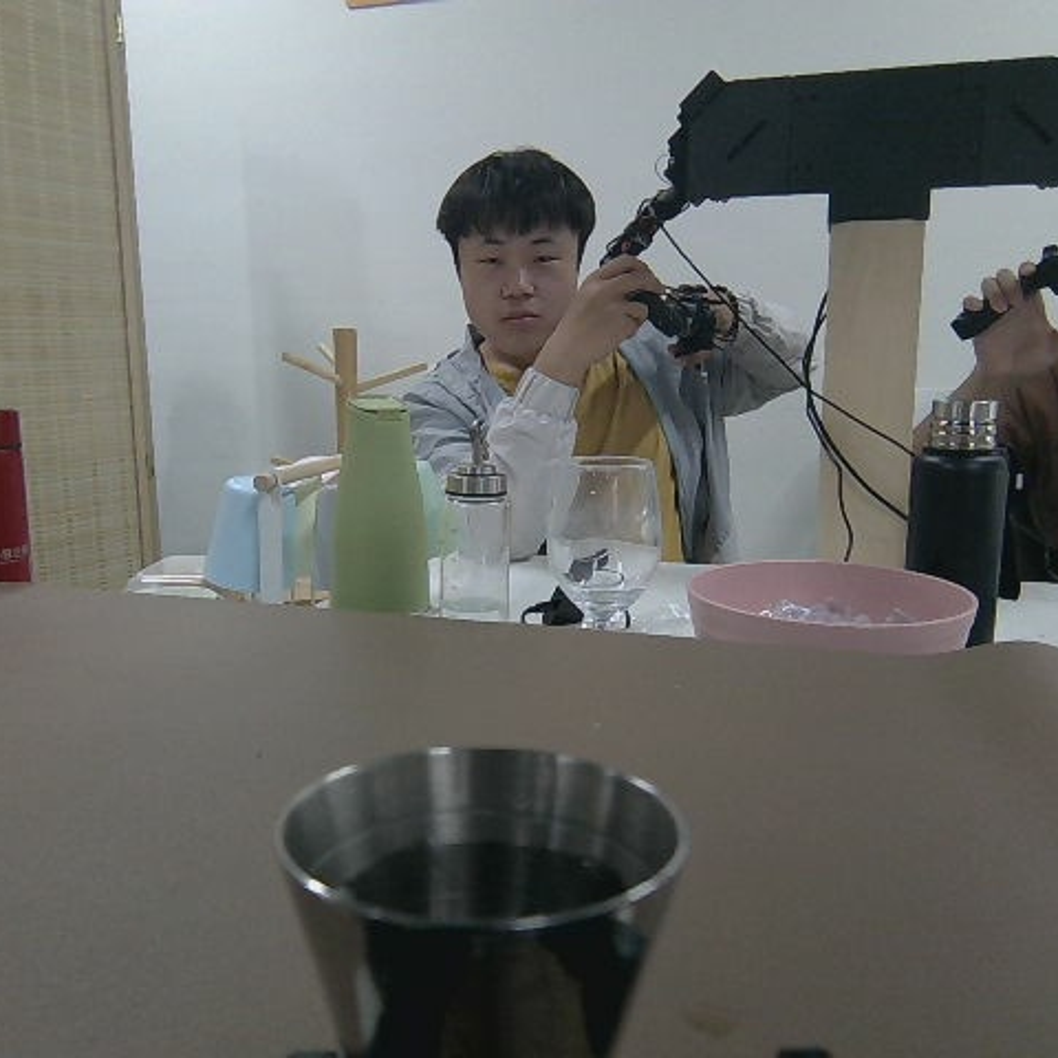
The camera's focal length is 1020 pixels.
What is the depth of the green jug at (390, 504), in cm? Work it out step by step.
Actual size ≈ 5.8 cm
Endpoints: (338, 504), (422, 504)
Size in the image = 422 - 338 = 84 px
Distance from the camera = focal length * actual size / size in the image = 1020 * 5.8 / 84 = 70.4 cm
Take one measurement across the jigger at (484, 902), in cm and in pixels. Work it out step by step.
Actual size ≈ 3.9 cm
Endpoints: (296, 902), (666, 902)
Size in the image = 666 - 296 = 370 px
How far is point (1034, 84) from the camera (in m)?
1.004
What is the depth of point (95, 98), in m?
1.839
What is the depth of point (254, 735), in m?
0.454
